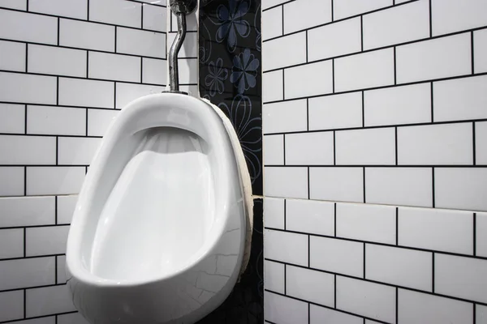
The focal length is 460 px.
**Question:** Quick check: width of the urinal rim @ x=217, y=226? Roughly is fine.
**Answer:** 28 cm

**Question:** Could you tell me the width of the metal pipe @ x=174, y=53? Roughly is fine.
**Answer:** 2 cm

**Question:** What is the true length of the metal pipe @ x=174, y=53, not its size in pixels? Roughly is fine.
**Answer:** 19 cm

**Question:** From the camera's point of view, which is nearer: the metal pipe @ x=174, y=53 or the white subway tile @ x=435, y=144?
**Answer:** The white subway tile

